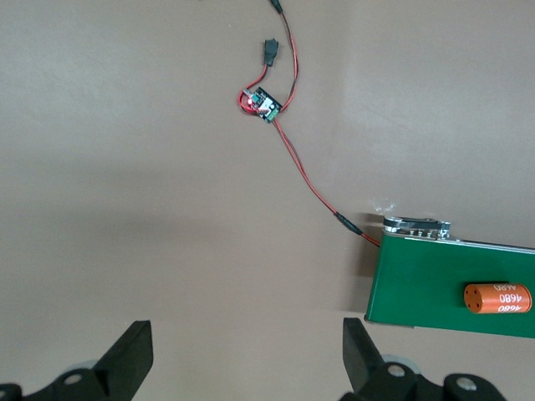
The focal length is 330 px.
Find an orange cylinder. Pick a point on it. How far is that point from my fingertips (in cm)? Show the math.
Where the fingertips would meet: at (249, 326), depth ≈ 16.4 cm
Orange cylinder: at (500, 296), depth ≈ 49.4 cm
Forward = object depth − fingertip depth = 49.4 − 16.4 = 33.0 cm
Right of the fingertips ≈ 36.5 cm
Down from the fingertips ≈ 8.1 cm
Straight-line distance = √(forward² + right² + down²) = √(33.0² + 36.5² + 8.1²) = 49.9 cm
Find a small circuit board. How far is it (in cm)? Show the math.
Location: (261, 100)
Edges: (251, 92), (275, 116)
Size in the image = √((275 − 251)² + (116 − 92)²) = 34 px
Physical size ≈ 5.3 cm
Distance = focal length × physical size / size in the image = 330 × 5.3 / 34 = 51.4 cm
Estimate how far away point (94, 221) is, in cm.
55.6
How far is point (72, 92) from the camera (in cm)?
51.2
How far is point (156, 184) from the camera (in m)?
0.546
